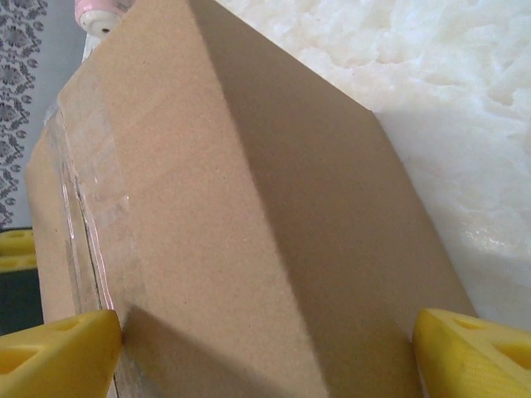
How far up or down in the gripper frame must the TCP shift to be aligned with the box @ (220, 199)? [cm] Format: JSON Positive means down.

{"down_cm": -3.9}

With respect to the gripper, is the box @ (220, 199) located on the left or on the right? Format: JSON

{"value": "left"}

